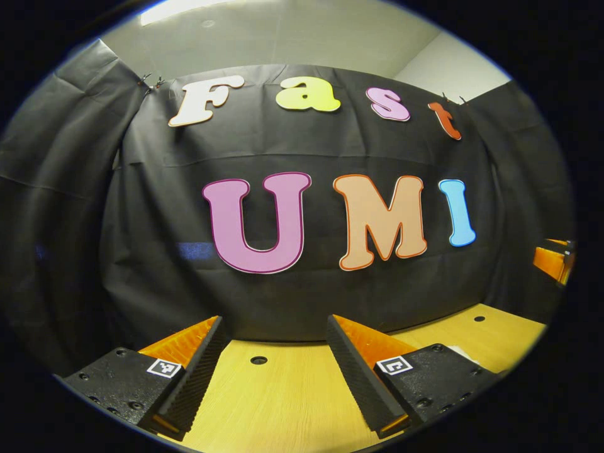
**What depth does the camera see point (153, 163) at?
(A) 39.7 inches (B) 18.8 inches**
B

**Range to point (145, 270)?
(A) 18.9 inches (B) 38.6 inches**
A

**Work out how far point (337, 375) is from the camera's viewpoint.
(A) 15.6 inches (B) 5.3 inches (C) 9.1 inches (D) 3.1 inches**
A

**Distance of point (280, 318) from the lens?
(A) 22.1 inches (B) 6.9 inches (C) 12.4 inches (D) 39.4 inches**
A

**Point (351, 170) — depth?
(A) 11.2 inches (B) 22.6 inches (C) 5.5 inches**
B

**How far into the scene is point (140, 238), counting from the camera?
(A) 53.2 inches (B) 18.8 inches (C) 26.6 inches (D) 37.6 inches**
B

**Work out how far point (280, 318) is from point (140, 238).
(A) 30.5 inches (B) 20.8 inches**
B

